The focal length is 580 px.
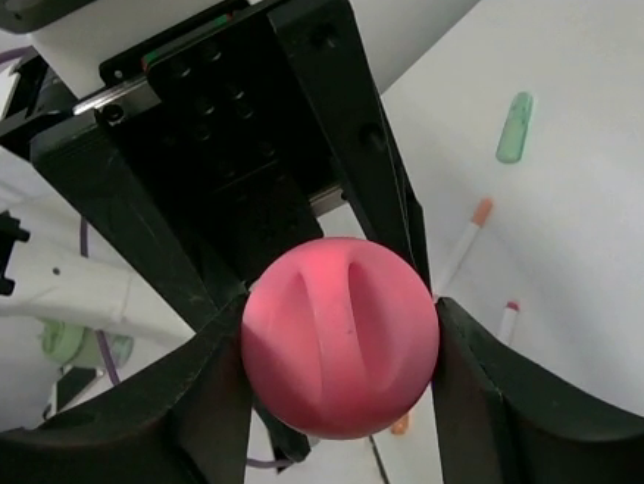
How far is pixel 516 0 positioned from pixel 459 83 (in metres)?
0.124

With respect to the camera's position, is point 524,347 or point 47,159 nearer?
point 47,159

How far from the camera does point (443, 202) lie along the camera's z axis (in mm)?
656

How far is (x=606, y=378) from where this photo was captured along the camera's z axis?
471 millimetres

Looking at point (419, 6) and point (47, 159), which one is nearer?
point (47, 159)

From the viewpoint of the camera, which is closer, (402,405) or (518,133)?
(402,405)

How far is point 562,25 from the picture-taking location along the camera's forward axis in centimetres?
63.1

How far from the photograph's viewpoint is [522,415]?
0.073 m

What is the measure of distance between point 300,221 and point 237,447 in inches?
4.63

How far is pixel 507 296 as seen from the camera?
21.96 inches

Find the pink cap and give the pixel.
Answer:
[340, 337]

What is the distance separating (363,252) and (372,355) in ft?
0.075

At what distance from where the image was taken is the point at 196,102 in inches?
6.96

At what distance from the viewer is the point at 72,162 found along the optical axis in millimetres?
163

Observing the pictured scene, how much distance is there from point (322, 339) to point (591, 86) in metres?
0.570

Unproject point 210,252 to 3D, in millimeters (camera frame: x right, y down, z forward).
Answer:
(-38, 3, 201)

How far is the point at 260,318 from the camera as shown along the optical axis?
12.4cm

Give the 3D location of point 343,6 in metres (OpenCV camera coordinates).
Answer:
(0.006, -0.065, 0.157)
